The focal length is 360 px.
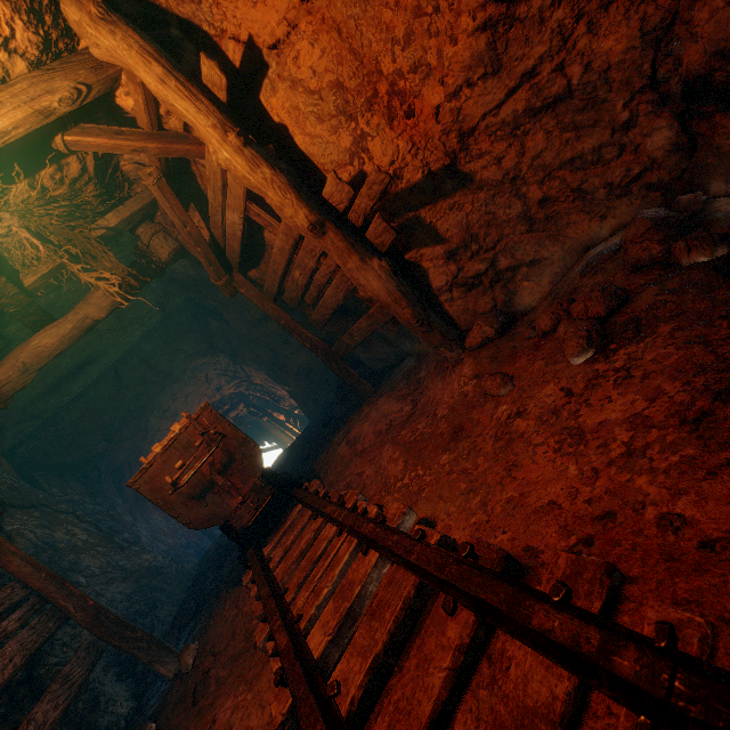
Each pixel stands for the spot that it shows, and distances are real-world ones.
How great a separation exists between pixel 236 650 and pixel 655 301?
4203mm

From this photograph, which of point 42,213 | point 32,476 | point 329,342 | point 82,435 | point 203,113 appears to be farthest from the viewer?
point 82,435

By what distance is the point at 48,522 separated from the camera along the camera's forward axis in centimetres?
634

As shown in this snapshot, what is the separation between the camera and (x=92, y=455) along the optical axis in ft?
31.0

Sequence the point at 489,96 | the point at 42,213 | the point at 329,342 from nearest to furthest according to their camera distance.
the point at 489,96
the point at 42,213
the point at 329,342

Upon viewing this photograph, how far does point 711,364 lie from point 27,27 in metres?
4.87

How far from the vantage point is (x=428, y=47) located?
2.27 meters

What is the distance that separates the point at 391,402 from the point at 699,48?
374cm

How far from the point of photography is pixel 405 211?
10.3 ft

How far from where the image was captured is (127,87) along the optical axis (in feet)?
10.9

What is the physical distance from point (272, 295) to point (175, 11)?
3071 millimetres

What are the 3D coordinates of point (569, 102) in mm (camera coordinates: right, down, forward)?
(1228, -1577, 2189)

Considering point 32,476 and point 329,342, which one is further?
point 32,476

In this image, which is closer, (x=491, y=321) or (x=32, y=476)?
(x=491, y=321)

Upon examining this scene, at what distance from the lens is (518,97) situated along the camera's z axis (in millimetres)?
2289

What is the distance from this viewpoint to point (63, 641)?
179 inches

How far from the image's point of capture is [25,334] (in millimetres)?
5484

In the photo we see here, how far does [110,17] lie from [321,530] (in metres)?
4.42

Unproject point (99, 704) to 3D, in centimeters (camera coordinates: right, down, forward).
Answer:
(-308, 394, 424)

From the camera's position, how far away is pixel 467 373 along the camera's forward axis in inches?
121

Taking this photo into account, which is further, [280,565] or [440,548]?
[280,565]

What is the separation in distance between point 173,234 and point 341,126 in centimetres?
352

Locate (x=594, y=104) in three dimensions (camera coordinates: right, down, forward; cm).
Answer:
(135, -153, 214)
